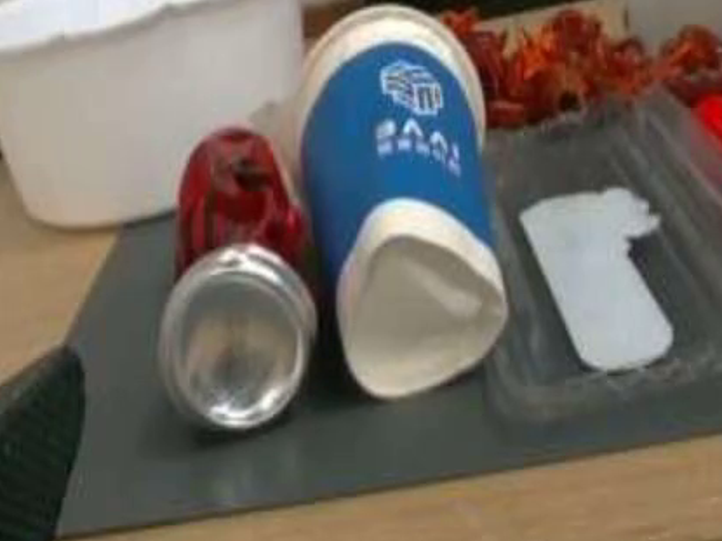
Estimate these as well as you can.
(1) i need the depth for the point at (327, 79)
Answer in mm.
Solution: 353 mm
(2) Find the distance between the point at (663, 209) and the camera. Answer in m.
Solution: 0.371 m
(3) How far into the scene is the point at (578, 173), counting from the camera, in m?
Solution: 0.418 m
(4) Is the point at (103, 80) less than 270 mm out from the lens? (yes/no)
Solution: no
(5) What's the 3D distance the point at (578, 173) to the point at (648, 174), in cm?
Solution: 3.4 cm
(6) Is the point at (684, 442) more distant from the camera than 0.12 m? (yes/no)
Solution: yes
